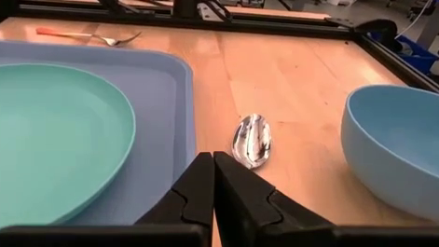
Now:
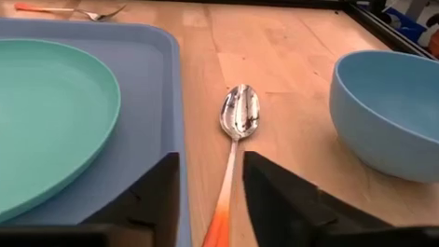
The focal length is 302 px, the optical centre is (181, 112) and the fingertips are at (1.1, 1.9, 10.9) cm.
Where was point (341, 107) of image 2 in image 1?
[349, 138]
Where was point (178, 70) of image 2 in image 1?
[191, 97]
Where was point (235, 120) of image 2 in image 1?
[247, 150]
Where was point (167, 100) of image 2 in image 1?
[180, 127]
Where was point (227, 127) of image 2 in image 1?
[239, 156]
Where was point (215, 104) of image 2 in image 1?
[227, 134]
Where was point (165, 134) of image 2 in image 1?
[178, 162]
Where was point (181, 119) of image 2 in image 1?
[194, 148]
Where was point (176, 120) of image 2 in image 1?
[189, 149]
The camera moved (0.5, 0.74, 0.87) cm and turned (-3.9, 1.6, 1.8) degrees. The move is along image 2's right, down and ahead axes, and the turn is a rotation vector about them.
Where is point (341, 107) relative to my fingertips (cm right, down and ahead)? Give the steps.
Same point in image 1: (349, 138)
Lens distortion: small
With the camera's turn undone = (349, 138) rotated by (3.9, -1.6, -1.8) degrees = (338, 112)
Shift in y = 112 − 107 = 5 px, too small to triangulate
Depth ≈ 26.2 cm
Right of the camera = (x − centre x) × depth / focal length = (341 − 181) × 26.2 / 302 = 13.9 cm
Down from the camera = (y − centre y) × depth / focal length = (107 − 112) × 26.2 / 302 = -0.4 cm
From the fingertips = (right, down, depth) − fingertips = (13.9, -0.4, 26.2) − (1.1, 1.9, 10.9) = (12.8, -2.3, 15.3) cm
Between the fingers? no
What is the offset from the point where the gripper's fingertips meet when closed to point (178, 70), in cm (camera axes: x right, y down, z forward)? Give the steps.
Same point in image 1: (191, 97)
Lens distortion: small
With the camera's turn undone = (191, 97) rotated by (3.9, -1.6, -1.8) degrees = (182, 76)
Shift in y = 76 − 70 = 6 px, too small to triangulate
Depth ≈ 35.9 cm
Right of the camera = (x − centre x) × depth / focal length = (178 − 181) × 35.9 / 302 = -0.4 cm
Down from the camera = (y − centre y) × depth / focal length = (70 − 112) × 35.9 / 302 = -5.0 cm
From the fingertips = (right, down, depth) − fingertips = (-0.4, -5.0, 35.9) − (1.1, 1.9, 10.9) = (-1.5, -6.9, 25.0) cm
Between the fingers? no
